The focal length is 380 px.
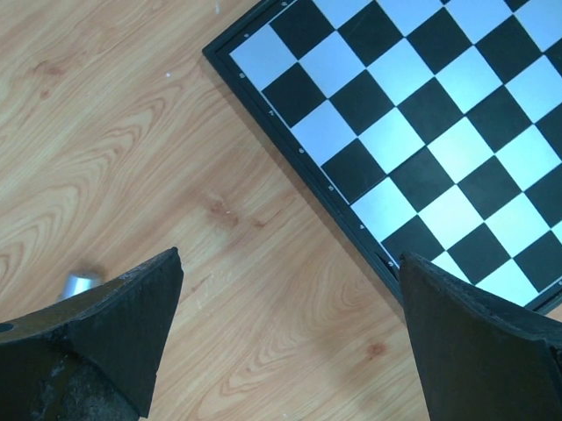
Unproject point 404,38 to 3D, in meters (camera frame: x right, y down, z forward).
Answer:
(0.090, -0.126, 0.273)

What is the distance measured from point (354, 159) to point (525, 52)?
0.146m

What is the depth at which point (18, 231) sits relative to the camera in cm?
32.1

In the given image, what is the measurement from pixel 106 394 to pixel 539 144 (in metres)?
0.308

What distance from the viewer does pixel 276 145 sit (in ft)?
0.931

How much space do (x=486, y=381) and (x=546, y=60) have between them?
280 millimetres

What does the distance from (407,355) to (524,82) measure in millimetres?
229

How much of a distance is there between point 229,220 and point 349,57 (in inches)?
6.10

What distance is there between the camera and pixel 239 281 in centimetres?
31.2

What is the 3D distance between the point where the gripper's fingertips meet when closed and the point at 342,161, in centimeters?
14.9

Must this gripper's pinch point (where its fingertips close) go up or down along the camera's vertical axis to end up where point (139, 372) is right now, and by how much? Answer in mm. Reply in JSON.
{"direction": "down", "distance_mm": 28}

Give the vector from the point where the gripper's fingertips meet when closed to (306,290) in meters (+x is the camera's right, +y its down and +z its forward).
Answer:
(0.017, 0.047, 0.160)

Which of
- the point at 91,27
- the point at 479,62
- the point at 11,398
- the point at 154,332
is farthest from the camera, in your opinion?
the point at 91,27

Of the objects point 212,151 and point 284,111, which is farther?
point 212,151

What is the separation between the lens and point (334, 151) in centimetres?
28.1

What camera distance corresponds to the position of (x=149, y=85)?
0.307 meters

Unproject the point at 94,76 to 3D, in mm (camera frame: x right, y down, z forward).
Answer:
(-150, -108, 309)

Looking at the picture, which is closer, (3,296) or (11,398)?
(11,398)

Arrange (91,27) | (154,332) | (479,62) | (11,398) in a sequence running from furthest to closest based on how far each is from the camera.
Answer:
(91,27) > (479,62) > (154,332) > (11,398)

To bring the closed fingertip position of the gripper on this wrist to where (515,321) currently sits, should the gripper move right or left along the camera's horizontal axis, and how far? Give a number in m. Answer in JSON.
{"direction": "right", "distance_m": 0.048}

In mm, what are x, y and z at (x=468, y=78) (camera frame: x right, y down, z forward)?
(137, -96, 272)

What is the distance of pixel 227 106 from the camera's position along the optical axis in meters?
0.304

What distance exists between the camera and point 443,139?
0.275 m

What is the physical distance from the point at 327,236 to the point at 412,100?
0.121 meters

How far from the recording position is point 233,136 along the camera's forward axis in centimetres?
30.6

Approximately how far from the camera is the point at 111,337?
3.63 inches

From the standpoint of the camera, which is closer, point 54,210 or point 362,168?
point 362,168
